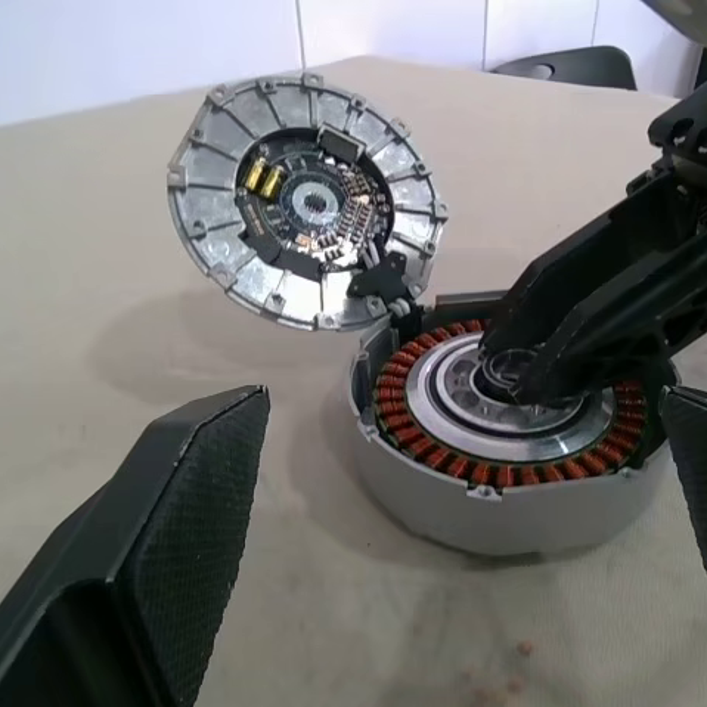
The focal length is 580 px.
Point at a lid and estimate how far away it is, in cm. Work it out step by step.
Pixel: (306, 205)
Endpoints: (181, 140), (429, 265)
Size in the image = sqrt((429 - 181)^2 + (265 - 140)^2) = 278 px
Physical size: about 8.8 cm
Distance = focal length * physical size / size in the image = 580 * 8.8 / 278 = 18.4 cm
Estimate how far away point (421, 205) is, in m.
0.208
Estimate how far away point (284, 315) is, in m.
0.178
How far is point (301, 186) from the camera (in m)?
0.195
